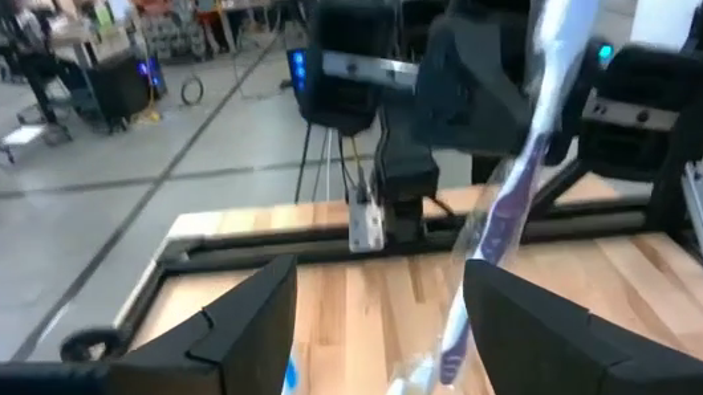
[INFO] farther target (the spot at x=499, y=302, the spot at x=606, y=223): the spot at x=606, y=223
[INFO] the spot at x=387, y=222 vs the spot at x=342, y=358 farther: the spot at x=387, y=222
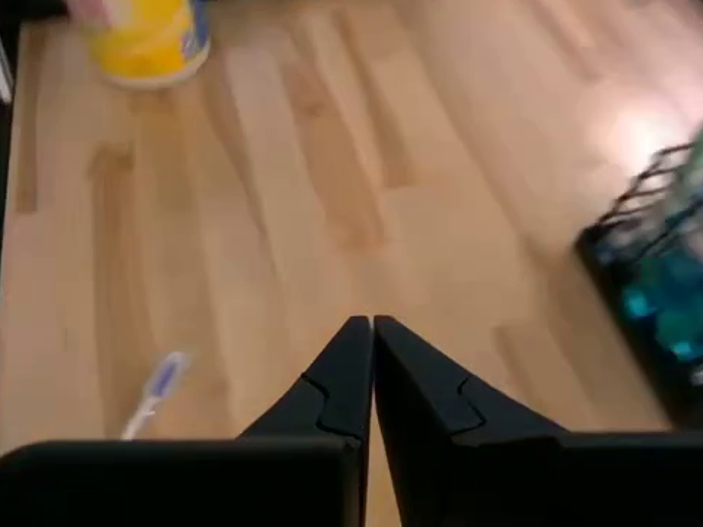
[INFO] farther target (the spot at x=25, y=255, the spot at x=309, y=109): the spot at x=309, y=109
